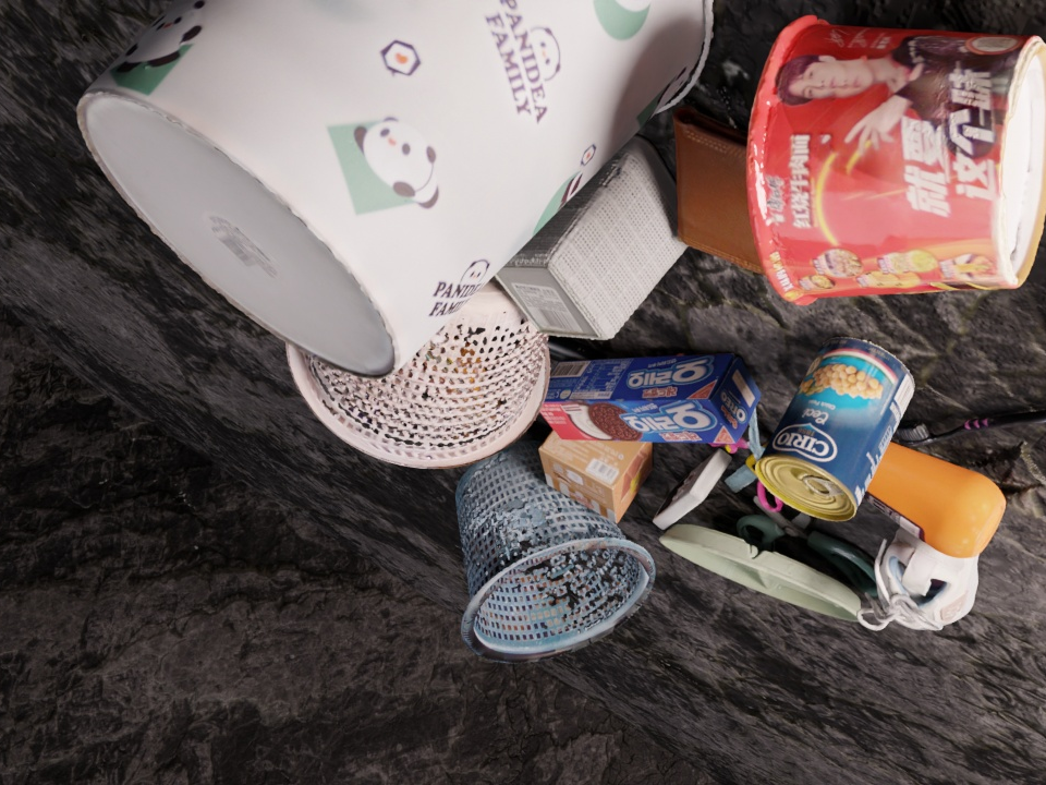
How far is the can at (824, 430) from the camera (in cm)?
70.7
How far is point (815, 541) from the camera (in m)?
1.033
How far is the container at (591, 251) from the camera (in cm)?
68.5
